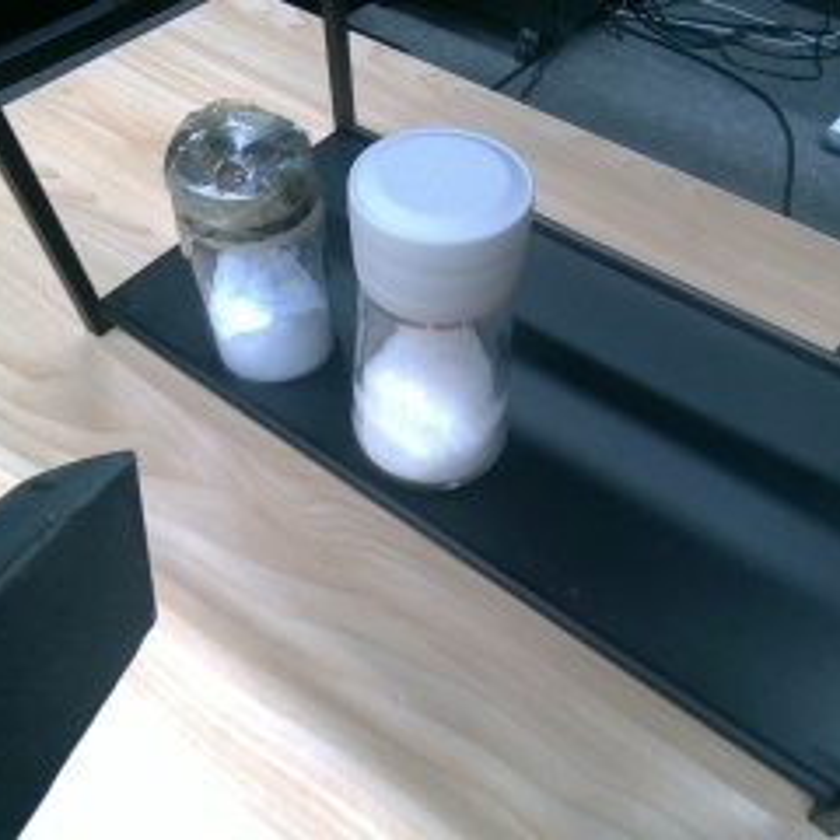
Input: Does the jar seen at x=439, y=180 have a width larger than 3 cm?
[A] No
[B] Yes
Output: [B]
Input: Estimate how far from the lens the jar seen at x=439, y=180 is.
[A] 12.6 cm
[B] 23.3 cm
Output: [B]
